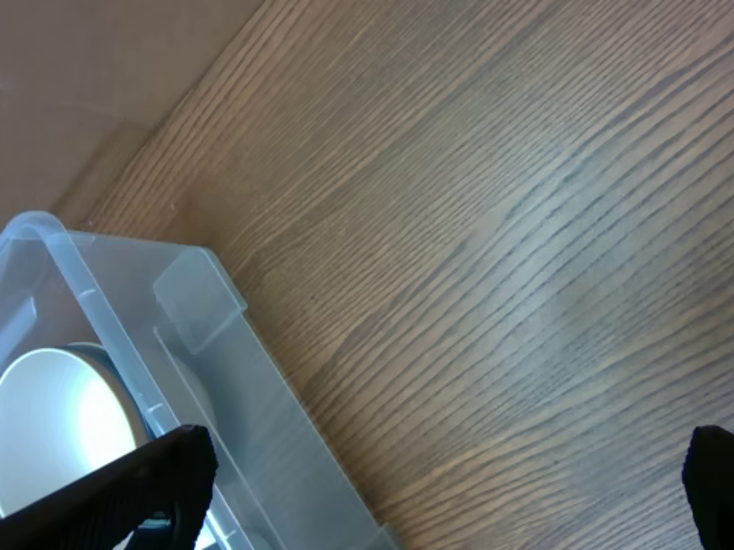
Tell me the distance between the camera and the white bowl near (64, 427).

From the viewpoint of this photo, the white bowl near (64, 427) is 38.6cm away.

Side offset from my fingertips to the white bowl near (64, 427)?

In the left-right direction, the white bowl near (64, 427) is displaced from the claw by 29.8cm left.

